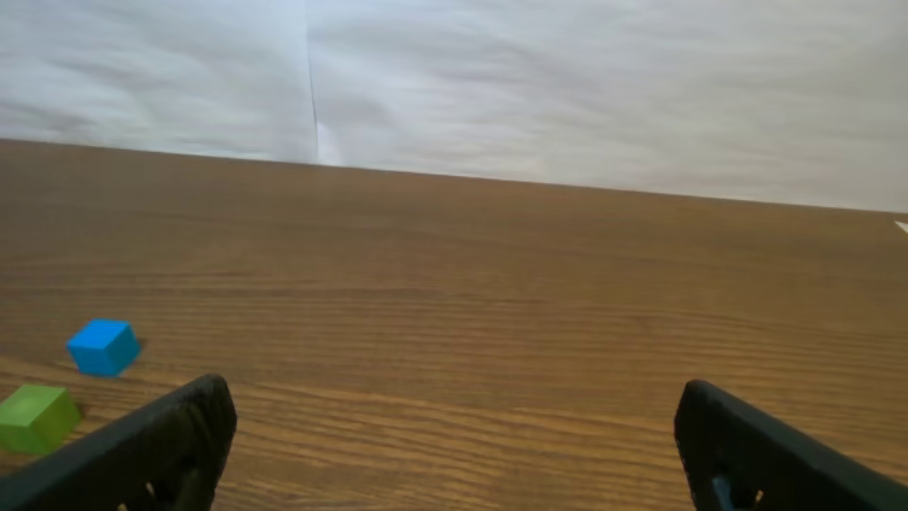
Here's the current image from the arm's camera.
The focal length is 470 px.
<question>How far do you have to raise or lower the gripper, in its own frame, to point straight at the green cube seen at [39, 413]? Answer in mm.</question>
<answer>Move the gripper 122 mm down.</answer>
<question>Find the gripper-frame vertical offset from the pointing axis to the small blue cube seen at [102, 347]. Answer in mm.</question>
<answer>It's 121 mm down in the gripper's frame.</answer>
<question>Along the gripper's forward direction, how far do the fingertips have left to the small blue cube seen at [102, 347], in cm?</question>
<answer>About 16.4 cm.</answer>
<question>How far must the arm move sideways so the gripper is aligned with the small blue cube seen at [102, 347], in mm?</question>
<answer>234 mm to the left, more or less.</answer>
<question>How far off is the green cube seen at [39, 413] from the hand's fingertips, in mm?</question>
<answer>I'd put it at 282 mm.</answer>
